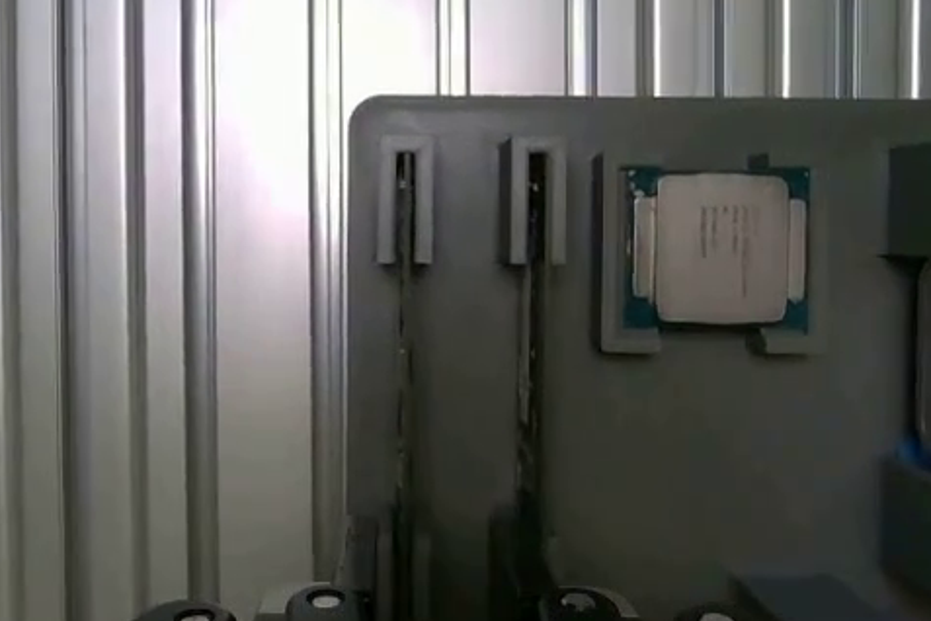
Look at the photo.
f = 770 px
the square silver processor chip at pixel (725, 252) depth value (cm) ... 21.6
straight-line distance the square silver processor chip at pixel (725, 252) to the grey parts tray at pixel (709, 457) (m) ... 0.064
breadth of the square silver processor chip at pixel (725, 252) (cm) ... 4.8
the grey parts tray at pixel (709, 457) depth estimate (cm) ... 23.0
